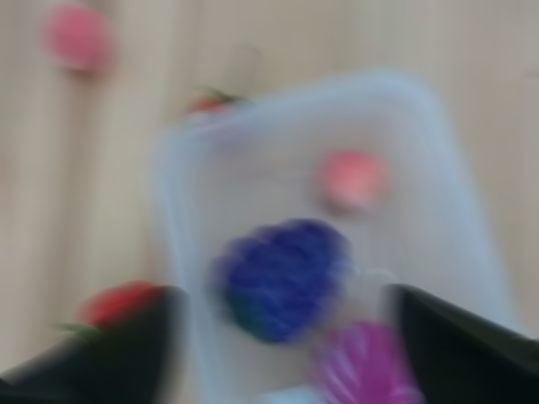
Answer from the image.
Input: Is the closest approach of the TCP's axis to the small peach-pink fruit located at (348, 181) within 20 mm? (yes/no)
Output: no
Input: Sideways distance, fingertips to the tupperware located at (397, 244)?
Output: 67 mm right
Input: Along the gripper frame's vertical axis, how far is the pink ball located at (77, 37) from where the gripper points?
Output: 76 mm up
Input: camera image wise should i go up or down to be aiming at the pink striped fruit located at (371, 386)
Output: down
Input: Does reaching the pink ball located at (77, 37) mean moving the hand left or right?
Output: left
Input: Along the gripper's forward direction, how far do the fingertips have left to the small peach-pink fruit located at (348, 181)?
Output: roughly 91 mm
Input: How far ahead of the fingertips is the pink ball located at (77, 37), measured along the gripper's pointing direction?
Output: roughly 141 mm
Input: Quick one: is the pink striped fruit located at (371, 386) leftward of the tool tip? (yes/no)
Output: no
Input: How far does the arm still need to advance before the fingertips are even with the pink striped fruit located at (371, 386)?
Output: roughly 38 mm
